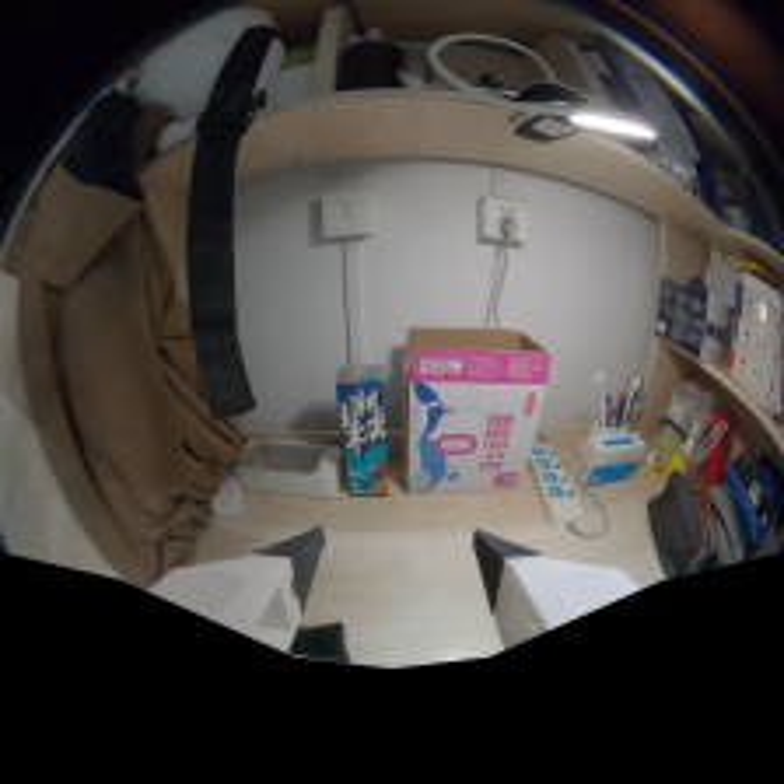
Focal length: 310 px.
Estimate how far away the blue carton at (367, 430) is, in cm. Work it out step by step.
Physical size ≈ 6.1 cm
Edges: (343, 432), (381, 429)
Size in the image = √((381 − 343)² + (432 − 429)²) = 38 px
Distance from the camera = focal length × physical size / size in the image = 310 × 6.1 / 38 = 49.8 cm
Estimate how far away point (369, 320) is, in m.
0.596
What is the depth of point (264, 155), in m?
0.335
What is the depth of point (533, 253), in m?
0.524
